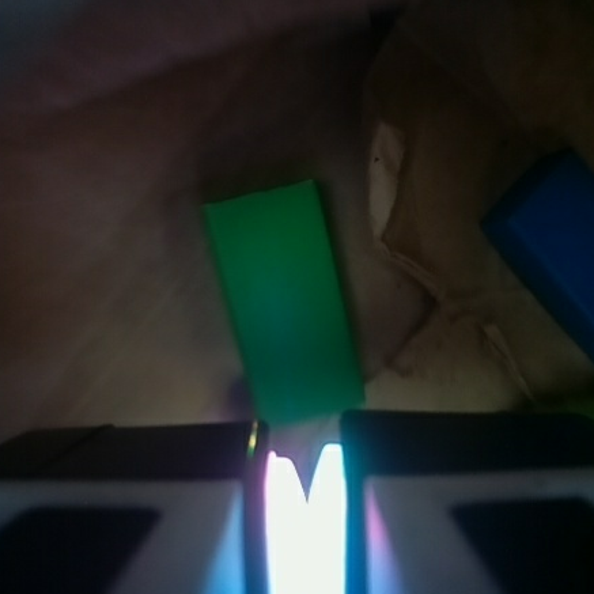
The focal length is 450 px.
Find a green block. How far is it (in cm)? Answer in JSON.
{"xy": [268, 234], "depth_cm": 9.4}
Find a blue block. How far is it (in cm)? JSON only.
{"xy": [557, 227], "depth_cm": 10.1}
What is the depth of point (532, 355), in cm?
11.8
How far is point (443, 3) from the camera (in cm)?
9.5
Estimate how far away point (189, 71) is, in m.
0.093
